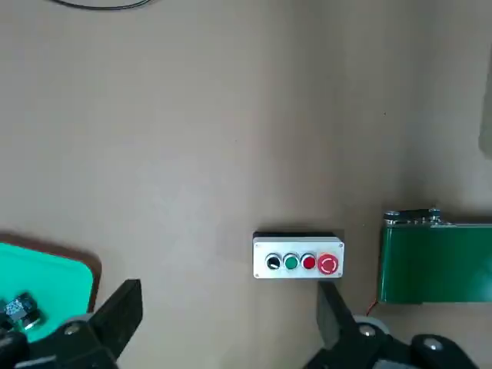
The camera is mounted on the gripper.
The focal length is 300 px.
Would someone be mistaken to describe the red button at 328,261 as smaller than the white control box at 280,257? no
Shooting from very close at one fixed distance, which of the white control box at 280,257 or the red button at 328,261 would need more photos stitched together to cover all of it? the white control box
